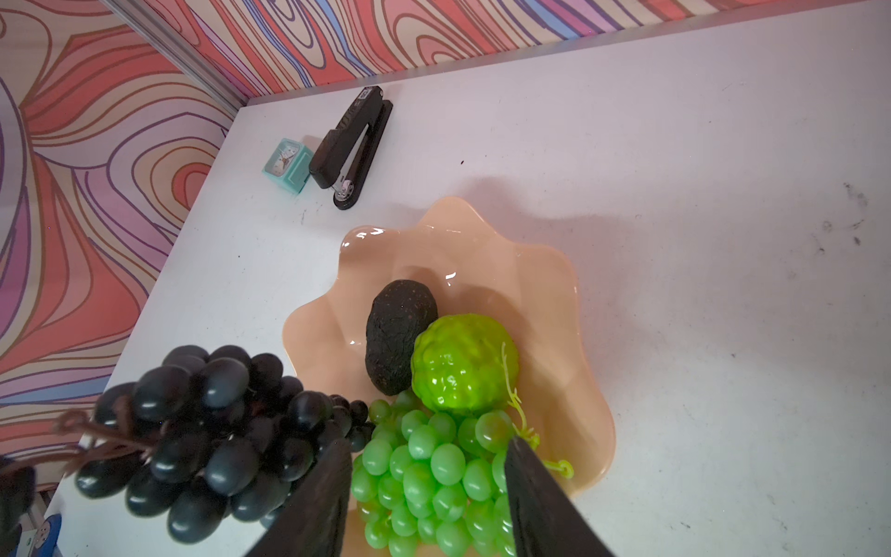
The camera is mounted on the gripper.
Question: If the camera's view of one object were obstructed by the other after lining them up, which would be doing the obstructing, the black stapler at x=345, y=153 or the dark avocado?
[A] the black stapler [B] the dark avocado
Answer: B

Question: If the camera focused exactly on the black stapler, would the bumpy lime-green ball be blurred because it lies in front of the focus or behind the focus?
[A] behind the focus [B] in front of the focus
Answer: B

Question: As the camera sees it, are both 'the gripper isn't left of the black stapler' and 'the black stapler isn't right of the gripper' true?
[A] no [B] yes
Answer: B

